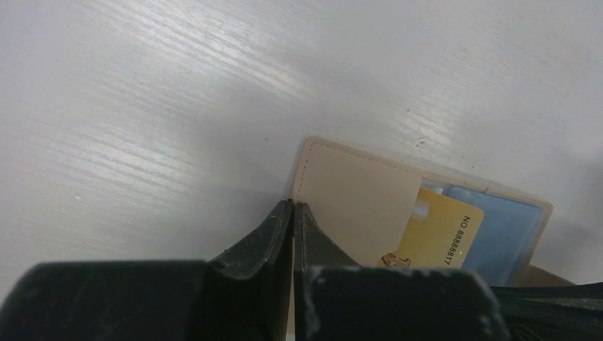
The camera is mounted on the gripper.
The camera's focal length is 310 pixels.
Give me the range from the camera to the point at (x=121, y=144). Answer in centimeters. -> 13.1 cm.
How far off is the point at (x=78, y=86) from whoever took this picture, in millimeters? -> 122 mm.
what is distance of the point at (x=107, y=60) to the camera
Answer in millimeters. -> 122 mm.
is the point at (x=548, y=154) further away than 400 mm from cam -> No.
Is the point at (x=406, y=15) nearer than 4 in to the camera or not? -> No.
